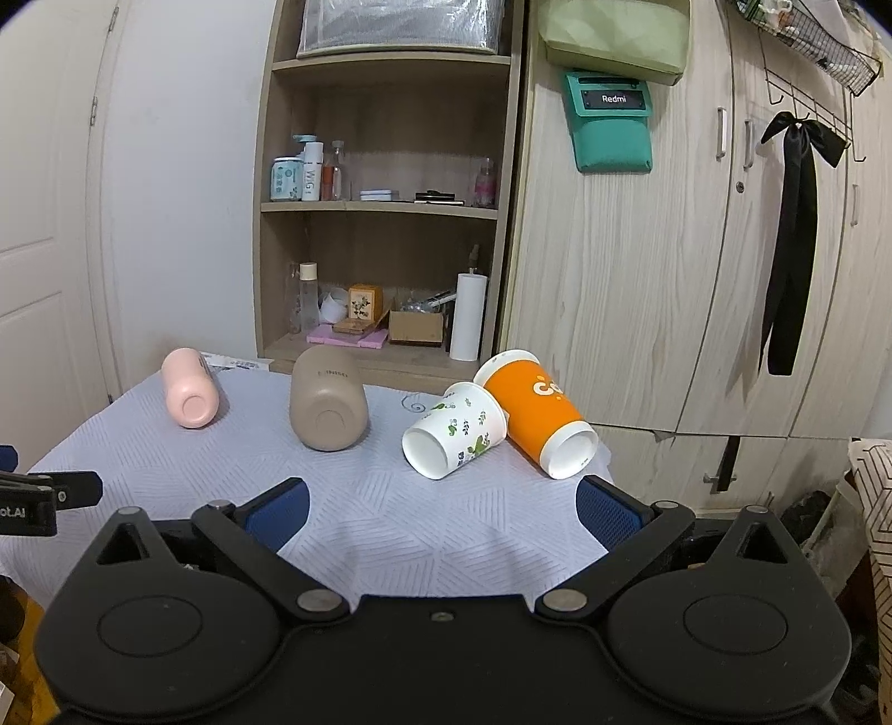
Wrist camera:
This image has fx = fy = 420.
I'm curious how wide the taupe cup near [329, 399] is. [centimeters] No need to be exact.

7

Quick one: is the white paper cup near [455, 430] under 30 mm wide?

nope

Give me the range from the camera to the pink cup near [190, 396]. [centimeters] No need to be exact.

37

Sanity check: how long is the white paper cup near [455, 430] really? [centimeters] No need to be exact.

10

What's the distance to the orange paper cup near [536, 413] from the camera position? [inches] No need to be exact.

15

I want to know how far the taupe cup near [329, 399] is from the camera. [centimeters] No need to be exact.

36

